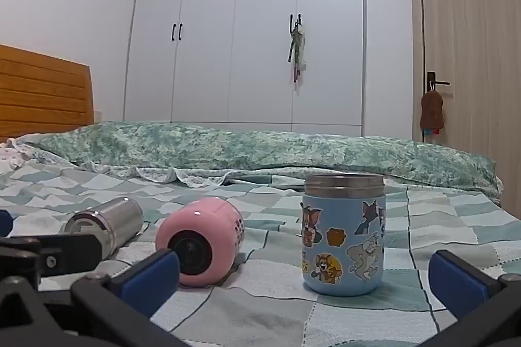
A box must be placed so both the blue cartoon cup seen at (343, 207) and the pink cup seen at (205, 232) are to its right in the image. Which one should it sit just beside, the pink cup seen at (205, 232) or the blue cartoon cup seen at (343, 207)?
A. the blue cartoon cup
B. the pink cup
B.
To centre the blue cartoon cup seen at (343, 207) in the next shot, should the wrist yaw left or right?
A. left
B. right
B.
